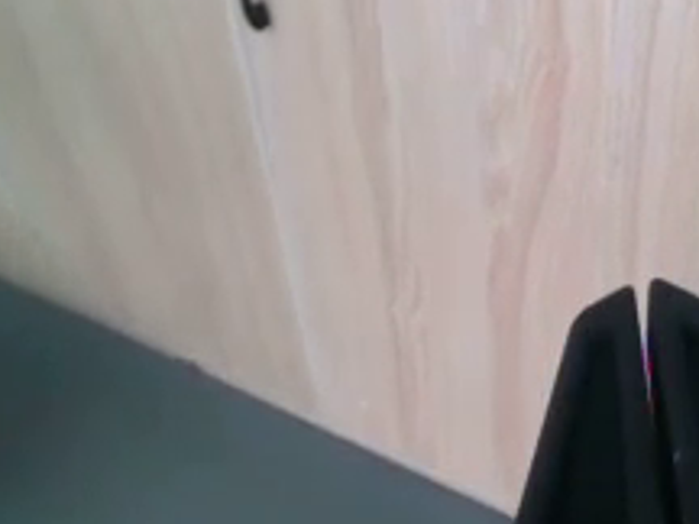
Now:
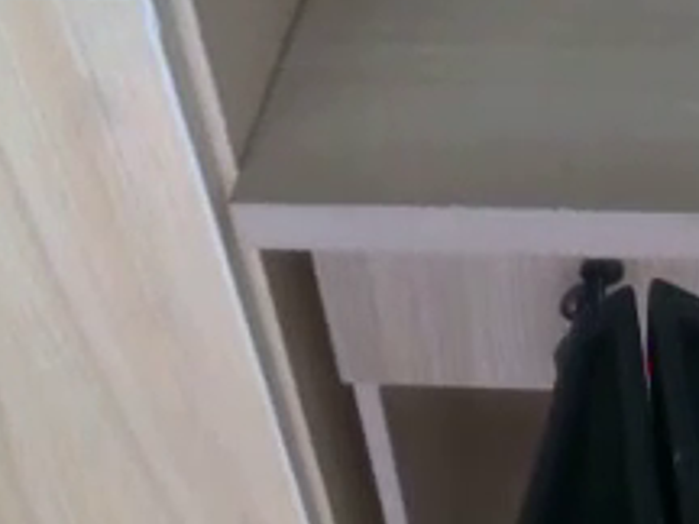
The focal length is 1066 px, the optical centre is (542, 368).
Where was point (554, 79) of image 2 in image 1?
out of view
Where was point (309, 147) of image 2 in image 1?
out of view
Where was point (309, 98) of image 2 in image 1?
out of view
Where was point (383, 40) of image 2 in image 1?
out of view
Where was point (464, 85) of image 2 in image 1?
out of view
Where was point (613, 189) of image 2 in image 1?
out of view
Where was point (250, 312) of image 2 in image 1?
out of view
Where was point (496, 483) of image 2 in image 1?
out of view
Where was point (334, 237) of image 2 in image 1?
out of view
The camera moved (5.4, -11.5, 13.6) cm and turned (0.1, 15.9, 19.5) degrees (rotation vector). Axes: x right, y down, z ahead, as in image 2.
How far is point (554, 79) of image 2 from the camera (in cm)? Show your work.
In image 1: out of view, so can't triangulate
Depth ≈ 52.1 cm
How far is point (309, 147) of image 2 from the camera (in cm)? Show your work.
In image 1: out of view, so can't triangulate
Depth ≈ 48.5 cm
